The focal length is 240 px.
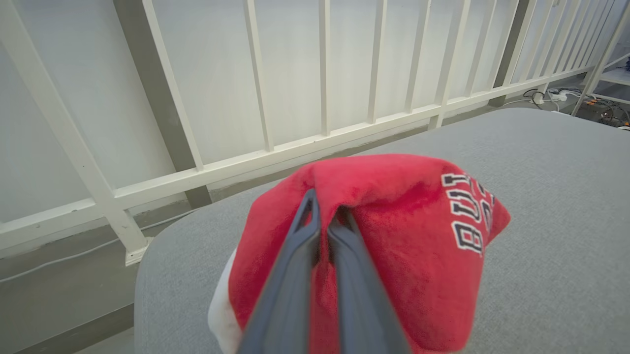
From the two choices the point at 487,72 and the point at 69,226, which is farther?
the point at 487,72

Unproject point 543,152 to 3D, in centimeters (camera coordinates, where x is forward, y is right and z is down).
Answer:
(38.8, 38.4, -4.0)

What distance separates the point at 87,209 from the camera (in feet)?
1.599

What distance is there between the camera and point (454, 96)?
40.29 inches

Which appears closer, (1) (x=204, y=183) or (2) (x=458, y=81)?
(1) (x=204, y=183)

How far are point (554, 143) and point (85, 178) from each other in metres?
0.888

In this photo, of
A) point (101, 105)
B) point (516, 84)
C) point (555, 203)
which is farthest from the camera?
point (516, 84)

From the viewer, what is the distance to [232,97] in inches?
29.63

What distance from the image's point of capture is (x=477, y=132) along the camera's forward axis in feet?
1.507

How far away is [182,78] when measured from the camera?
0.648 metres

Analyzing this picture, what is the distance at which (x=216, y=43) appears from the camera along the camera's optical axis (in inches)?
26.11

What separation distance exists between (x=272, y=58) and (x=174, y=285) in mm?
699

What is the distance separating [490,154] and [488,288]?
265mm

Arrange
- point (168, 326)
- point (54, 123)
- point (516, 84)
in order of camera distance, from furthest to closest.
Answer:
point (516, 84) → point (54, 123) → point (168, 326)

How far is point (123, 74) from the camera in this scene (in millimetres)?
607

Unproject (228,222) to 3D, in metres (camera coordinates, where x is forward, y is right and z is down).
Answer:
(0.305, -0.108, 0.059)

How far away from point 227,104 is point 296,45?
289mm

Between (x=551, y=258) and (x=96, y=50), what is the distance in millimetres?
912

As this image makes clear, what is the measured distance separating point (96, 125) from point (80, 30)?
9.02 inches

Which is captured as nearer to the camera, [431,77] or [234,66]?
[234,66]

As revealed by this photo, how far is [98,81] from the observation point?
1.923ft

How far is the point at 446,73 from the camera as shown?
787mm

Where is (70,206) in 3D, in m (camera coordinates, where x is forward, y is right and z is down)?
(0.485, -0.511, 0.063)
